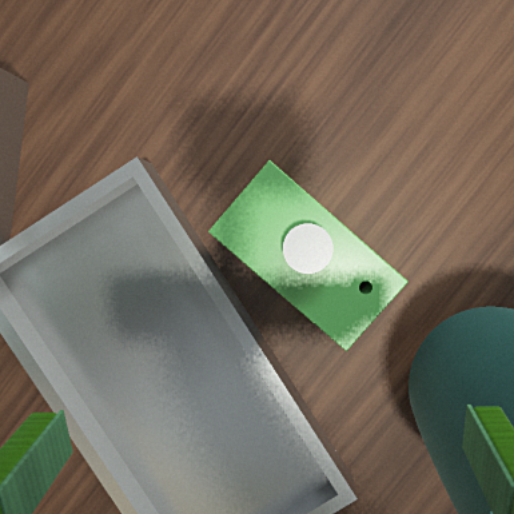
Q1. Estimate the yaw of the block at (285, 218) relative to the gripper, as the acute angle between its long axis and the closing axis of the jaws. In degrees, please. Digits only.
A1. 42

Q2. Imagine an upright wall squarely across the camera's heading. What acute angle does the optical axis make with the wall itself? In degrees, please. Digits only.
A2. 7

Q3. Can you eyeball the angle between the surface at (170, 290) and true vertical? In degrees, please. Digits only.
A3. 90

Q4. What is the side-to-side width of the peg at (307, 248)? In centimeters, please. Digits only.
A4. 2

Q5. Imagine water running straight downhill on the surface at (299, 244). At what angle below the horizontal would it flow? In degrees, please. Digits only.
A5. 0

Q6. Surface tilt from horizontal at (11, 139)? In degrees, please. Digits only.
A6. 90

